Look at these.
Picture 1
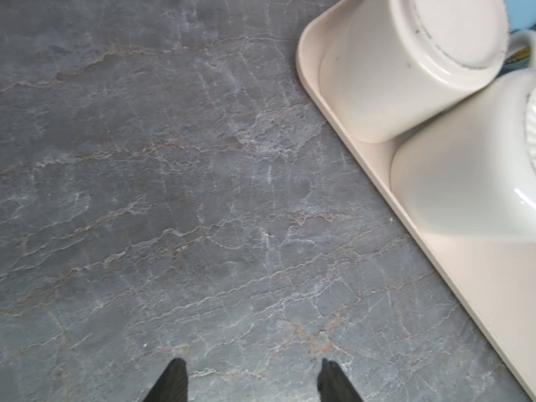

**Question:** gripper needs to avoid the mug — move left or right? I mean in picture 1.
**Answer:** left

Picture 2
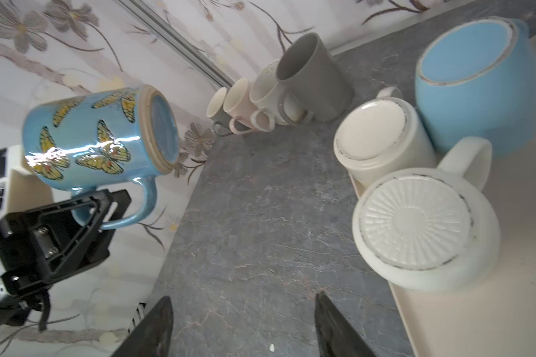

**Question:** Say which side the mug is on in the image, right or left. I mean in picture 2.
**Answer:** left

